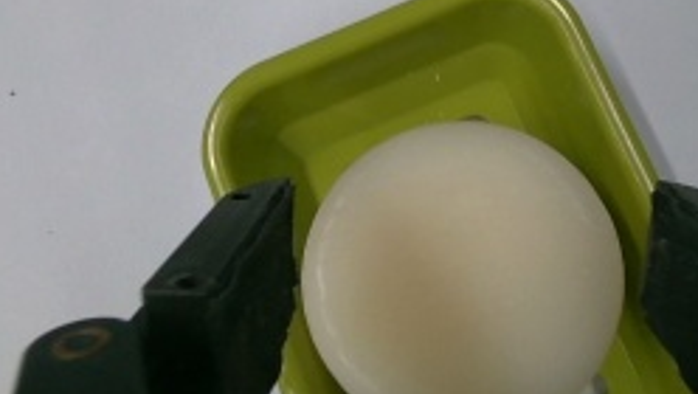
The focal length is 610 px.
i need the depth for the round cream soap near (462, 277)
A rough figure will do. It's 9 centimeters away.
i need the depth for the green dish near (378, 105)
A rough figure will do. It's 16 centimeters away.
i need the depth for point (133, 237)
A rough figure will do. It's 18 centimeters away.
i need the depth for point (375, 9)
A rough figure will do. It's 18 centimeters away.
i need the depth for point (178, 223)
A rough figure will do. It's 18 centimeters away.
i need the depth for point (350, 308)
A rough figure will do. It's 10 centimeters away.
